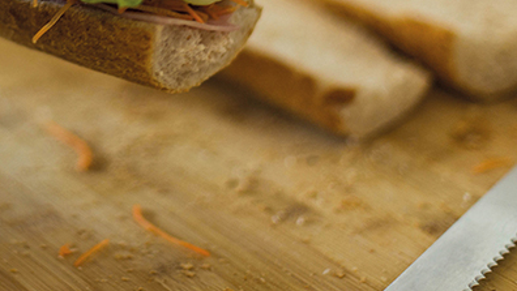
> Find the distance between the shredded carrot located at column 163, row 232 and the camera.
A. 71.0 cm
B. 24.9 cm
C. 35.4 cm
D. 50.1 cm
D. 50.1 cm
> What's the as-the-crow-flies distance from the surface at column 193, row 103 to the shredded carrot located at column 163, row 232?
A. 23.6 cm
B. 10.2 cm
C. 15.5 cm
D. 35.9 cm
B. 10.2 cm
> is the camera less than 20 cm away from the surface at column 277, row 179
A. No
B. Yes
A. No
